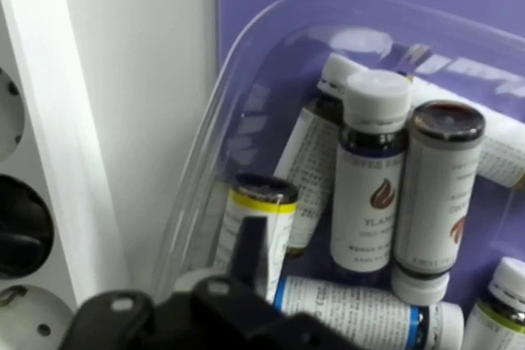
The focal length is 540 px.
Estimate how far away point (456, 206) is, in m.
0.183
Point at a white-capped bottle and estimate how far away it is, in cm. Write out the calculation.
Location: (447, 124)
Opposite edges: (400, 197), (468, 209)
Apparent size = √((468 − 400)² + (209 − 197)²) = 69 px
Actual size ≈ 2.3 cm
Distance from the camera = focal length × actual size ÷ apparent size = 540 × 2.3 ÷ 69 = 18.0 cm
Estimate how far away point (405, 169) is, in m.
0.186
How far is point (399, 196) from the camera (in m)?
0.193
